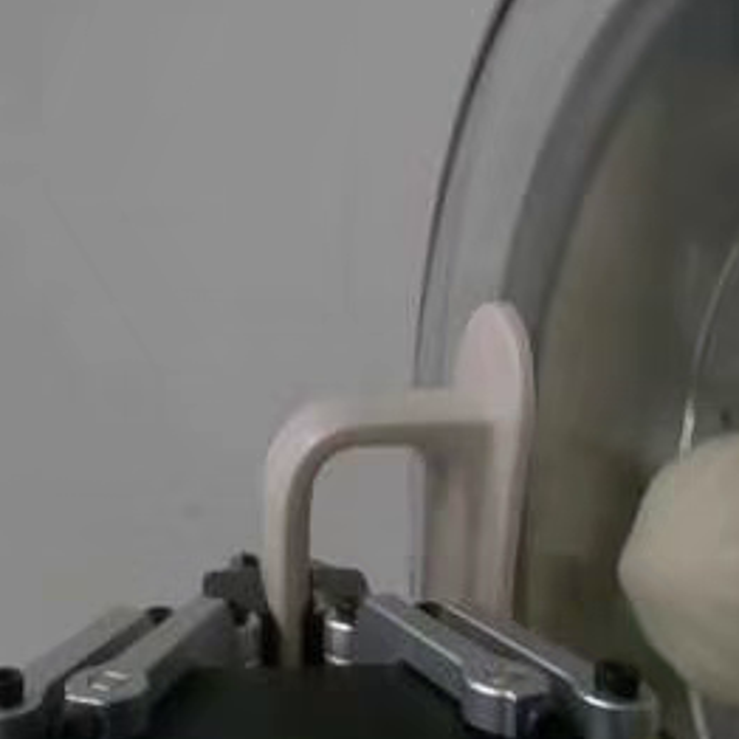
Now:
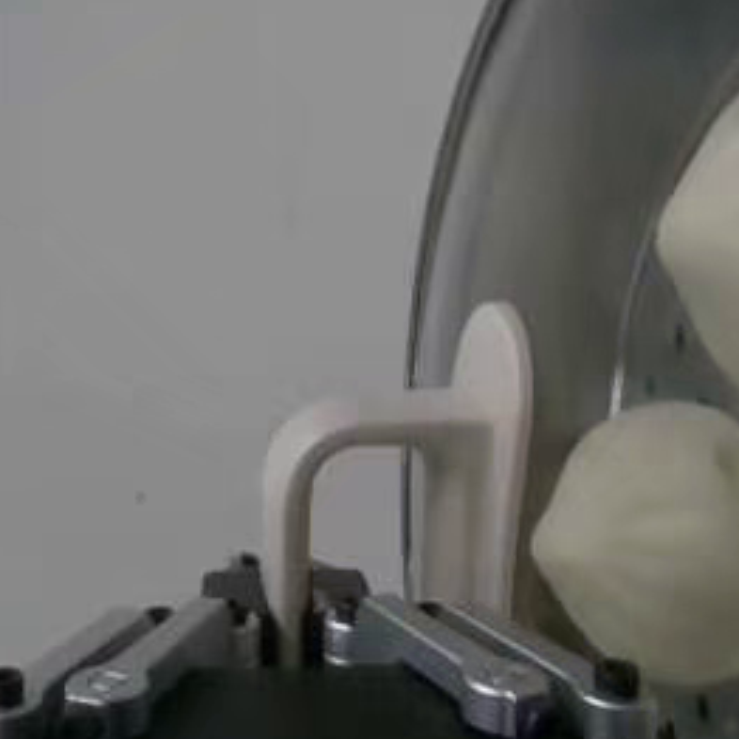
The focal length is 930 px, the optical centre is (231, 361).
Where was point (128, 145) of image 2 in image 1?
[190, 166]
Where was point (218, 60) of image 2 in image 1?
[281, 85]
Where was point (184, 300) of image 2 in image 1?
[240, 319]
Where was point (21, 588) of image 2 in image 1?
[69, 599]
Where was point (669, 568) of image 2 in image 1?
out of view
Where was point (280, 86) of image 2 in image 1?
[340, 111]
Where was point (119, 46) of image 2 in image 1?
[185, 69]
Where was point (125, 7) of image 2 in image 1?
[191, 31]
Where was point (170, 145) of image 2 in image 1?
[231, 167]
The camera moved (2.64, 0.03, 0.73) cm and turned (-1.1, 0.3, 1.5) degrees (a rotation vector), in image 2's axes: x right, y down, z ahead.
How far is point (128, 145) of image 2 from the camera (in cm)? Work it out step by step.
Same point in image 1: (190, 166)
Lens distortion: small
Corrected for the turn = (190, 166) rotated by (1.1, -0.3, -1.5) degrees = (180, 148)
Shift in x = 180 - 128 = 52 px
Pixels from centre = 180 - 231 = -51 px
Depth = (focal length * move right - pixels from centre * move ahead) / shift = (930 * 2.64 - (-51) * 0.73) / 52 = (2455.2 - (-37.23)) / 52 = 2492.43 / 52 = 47.9 cm
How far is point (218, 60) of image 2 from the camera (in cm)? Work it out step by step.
Same point in image 1: (281, 85)
Lens distortion: small
Corrected for the turn = (281, 85) rotated by (1.1, -0.3, -1.5) degrees = (269, 64)
Shift in x = 269 - 218 = 51 px
Pixels from centre = 269 - 231 = 38 px
Depth = (focal length * move right - pixels from centre * move ahead) / shift = (930 * 2.64 - 38 * 0.73) / 51 = (2455.2 - 27.74) / 51 = 2427.46 / 51 = 47.6 cm
